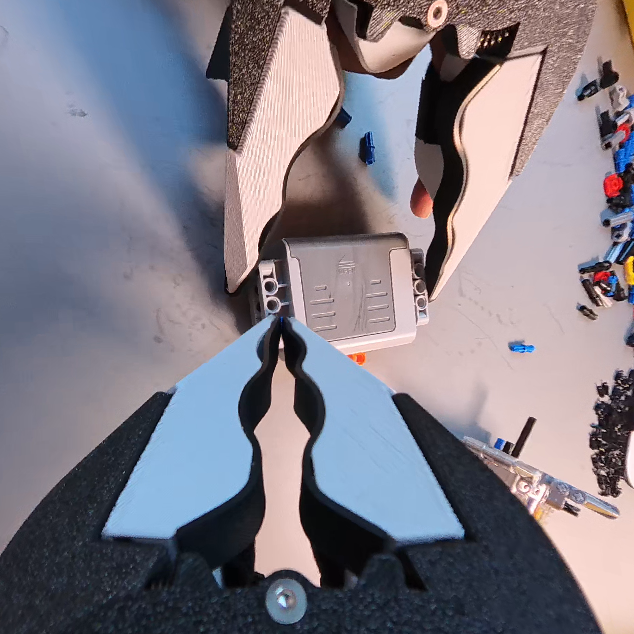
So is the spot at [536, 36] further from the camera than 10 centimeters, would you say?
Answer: yes
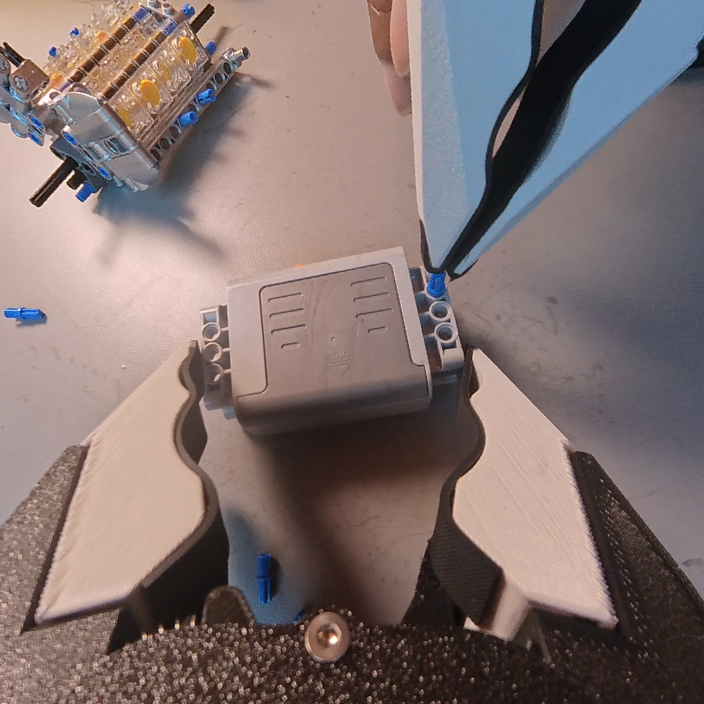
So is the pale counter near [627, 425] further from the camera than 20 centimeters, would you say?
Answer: no
